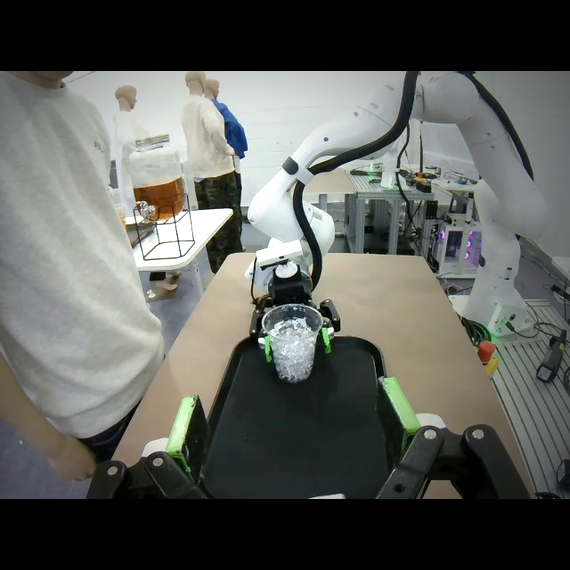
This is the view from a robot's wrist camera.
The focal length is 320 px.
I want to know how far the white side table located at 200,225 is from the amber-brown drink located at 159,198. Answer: Approximately 378mm.
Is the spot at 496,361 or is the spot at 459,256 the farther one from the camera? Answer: The spot at 459,256.
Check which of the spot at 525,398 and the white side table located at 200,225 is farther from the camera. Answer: The white side table located at 200,225.
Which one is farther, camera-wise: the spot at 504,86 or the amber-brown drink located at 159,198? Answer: The spot at 504,86.
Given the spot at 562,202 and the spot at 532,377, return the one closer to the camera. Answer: The spot at 532,377.
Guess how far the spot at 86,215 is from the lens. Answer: Approximately 395mm.
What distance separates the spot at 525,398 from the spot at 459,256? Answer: Approximately 2282mm.
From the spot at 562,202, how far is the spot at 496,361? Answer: Approximately 3107mm.
